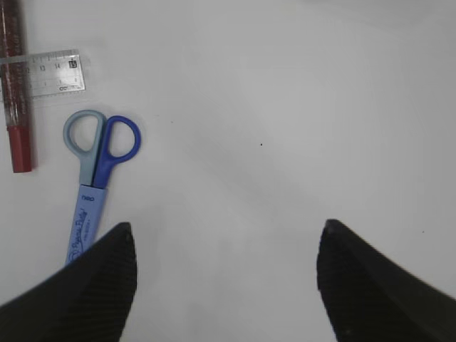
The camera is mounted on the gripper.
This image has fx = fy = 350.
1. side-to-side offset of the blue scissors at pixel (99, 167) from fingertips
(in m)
left: 0.090 m
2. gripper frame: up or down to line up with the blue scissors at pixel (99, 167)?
down
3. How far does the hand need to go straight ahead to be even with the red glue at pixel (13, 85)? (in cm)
roughly 14.4 cm
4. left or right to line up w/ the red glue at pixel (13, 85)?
left
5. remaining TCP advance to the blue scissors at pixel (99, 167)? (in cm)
roughly 13.4 cm
